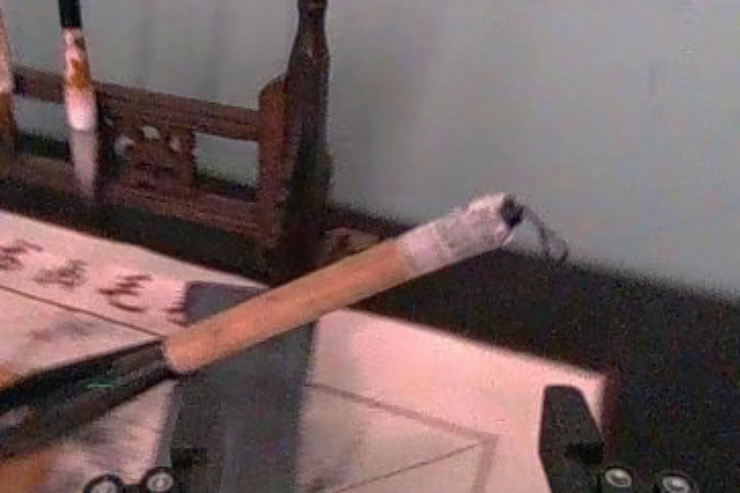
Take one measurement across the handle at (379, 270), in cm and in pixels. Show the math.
Actual size: about 11.8 cm
Opposite edges: (168, 363), (520, 208)
Apparent size = sqrt((520 - 168)^2 + (363 - 208)^2) = 385 px
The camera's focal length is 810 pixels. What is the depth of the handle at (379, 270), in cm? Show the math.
Distance = focal length * actual size / apparent size = 810 * 11.8 / 385 = 24.8 cm
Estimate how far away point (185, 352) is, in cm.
24.9
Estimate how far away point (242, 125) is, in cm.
33.6
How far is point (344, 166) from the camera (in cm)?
47.5
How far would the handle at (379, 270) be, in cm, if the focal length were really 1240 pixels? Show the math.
Distance = focal length * actual size / apparent size = 1240 * 11.8 / 385 = 38.0 cm
